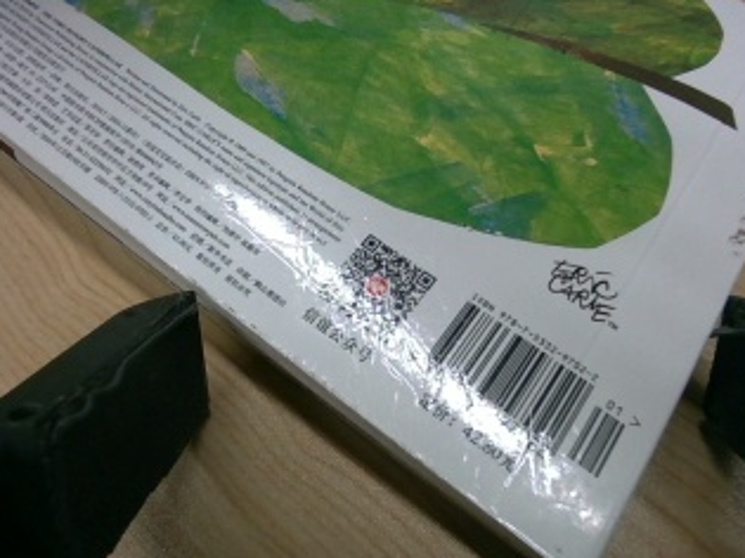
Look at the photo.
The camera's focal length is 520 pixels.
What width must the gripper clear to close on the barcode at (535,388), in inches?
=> 0.5 inches
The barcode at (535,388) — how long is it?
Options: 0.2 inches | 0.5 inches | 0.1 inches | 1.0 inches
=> 1.0 inches
